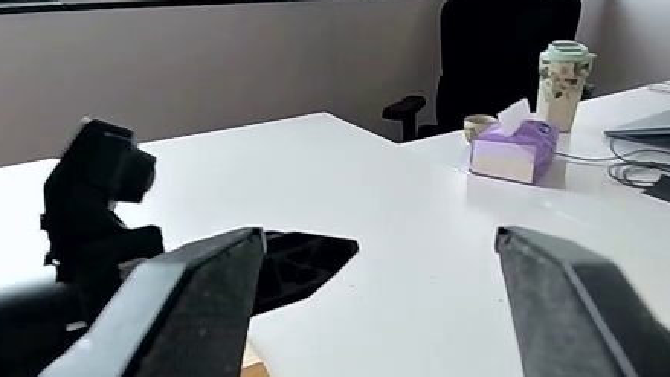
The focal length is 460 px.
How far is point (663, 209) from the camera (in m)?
0.590
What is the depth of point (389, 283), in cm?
45.6
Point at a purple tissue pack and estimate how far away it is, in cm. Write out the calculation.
Location: (519, 156)
Opposite edges: (474, 141), (553, 155)
Apparent span = sqrt((553 - 474)**2 + (155 - 141)**2) = 80 px
Real span ~ 11.7 cm
Depth = focal length * real span / apparent span = 460 * 11.7 / 80 = 67.3 cm
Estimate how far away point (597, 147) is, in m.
0.797
